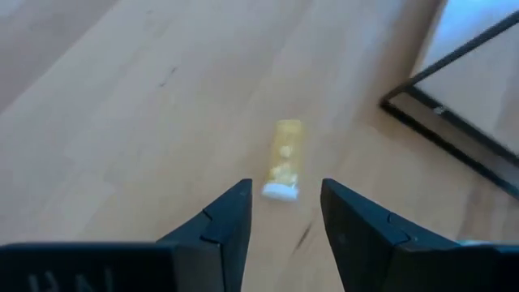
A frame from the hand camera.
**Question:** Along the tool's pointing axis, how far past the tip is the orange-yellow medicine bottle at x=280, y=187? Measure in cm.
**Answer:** 9.2 cm along the approach axis.

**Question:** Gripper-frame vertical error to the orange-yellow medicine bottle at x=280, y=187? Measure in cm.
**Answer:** Move the gripper 4.7 cm down.

